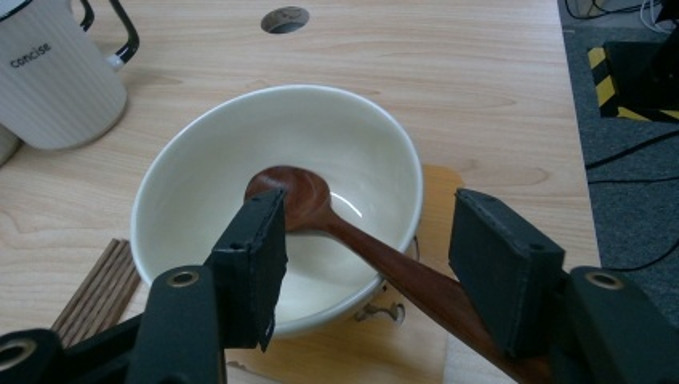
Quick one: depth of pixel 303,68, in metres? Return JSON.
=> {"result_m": 0.297}
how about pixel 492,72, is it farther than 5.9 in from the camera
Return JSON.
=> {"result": true}
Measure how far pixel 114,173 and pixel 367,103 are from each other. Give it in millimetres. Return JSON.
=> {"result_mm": 201}
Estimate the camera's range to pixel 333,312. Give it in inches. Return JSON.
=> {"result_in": 4.4}
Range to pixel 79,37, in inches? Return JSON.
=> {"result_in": 9.6}
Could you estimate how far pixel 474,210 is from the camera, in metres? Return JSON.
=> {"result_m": 0.086}
